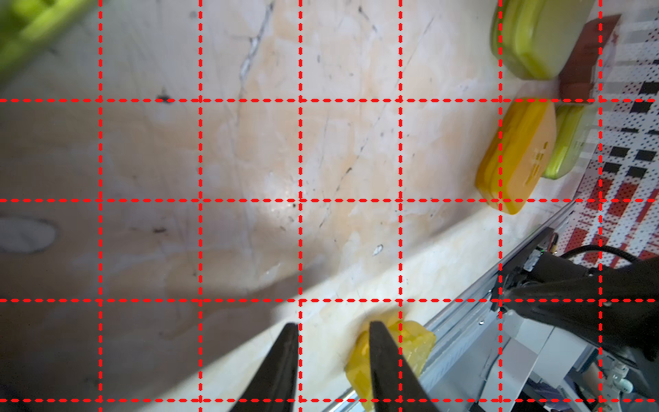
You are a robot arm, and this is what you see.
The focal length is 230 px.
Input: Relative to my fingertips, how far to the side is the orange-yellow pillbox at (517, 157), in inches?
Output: 5 inches right
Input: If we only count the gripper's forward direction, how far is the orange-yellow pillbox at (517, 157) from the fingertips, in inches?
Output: 4 inches
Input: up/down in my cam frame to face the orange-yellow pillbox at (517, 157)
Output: up
